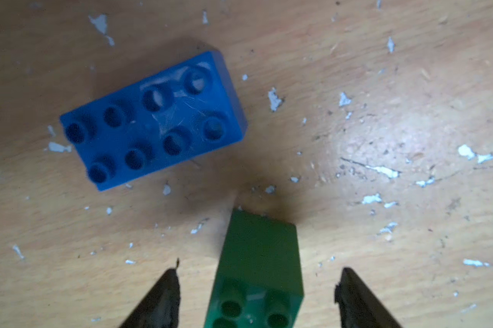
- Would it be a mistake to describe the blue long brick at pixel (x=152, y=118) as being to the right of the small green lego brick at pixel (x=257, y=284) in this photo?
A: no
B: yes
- B
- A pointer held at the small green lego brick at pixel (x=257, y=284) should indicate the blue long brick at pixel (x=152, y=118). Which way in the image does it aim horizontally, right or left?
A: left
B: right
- A
